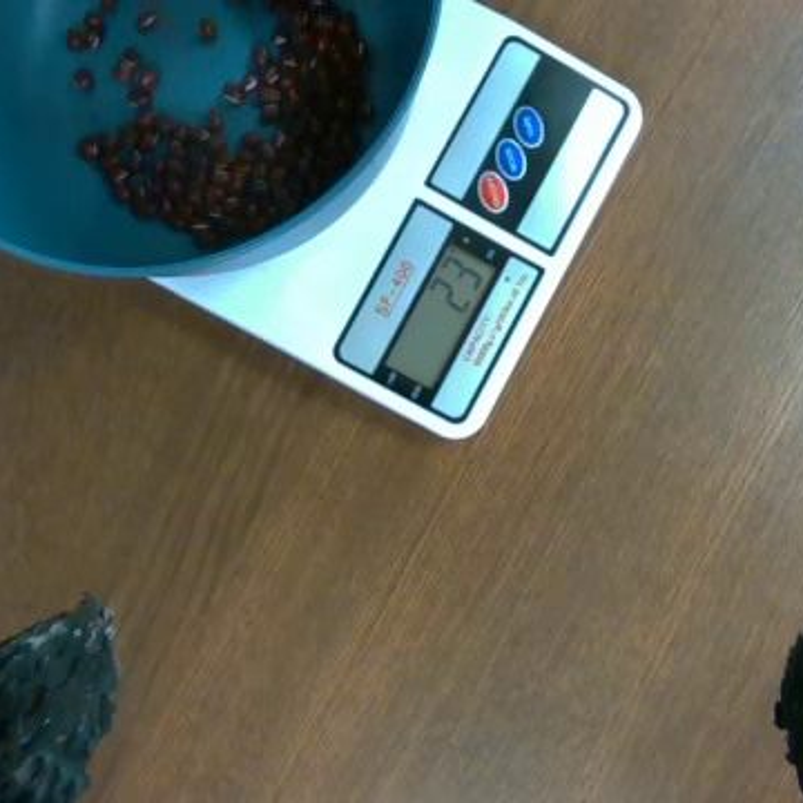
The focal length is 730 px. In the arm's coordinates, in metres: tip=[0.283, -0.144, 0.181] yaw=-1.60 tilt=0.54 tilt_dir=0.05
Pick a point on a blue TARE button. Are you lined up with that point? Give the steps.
Blue TARE button: pixel (511, 159)
Where the gripper would land: (482, 529)
Error right in the picture ≈ 0.010 m
Error up in the picture ≈ 0.141 m
Picture right, in the arm's axes = (cos(yaw), sin(yaw)) = (cos(-1.60), sin(-1.60)) = (-0.029, -1.000)
Picture up, in the arm's axes = (-sin(yaw), cos(yaw)) = (1.000, -0.029)
Move = error right × picture right + error up × picture up = 0.010 × (-0.029, -1.000) + 0.141 × (1.000, -0.029) = (0.141, -0.014) m
Goal = tip + move = (0.283, -0.144) + (0.141, -0.014) = (0.424, -0.158) m
Length of the move = √(0.141² + (-0.014)²) = 0.142 m
Lined up (within 0.02 m)? 0.142 ≥ 0.02, so no
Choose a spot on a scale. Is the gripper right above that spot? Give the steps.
Scale: pixel (402, 302)
Where the gripper would land: (482, 529)
Error right in the picture ≈ -0.031 m
Error up in the picture ≈ 0.086 m
Picture right, in the arm's axes = (cos(yaw), sin(yaw)) = (cos(-1.60), sin(-1.60)) = (-0.029, -1.000)
Picture up, in the arm's axes = (-sin(yaw), cos(yaw)) = (1.000, -0.029)
Move = error right × picture right + error up × picture up = -0.031 × (-0.029, -1.000) + 0.086 × (1.000, -0.029) = (0.087, 0.029) m
Goal = tip + move = (0.283, -0.144) + (0.087, 0.029) = (0.370, -0.115) m
Length of the move = √(0.087² + 0.029²) = 0.092 m
Lined up (within 0.02 m)? 0.092 ≥ 0.02, so no
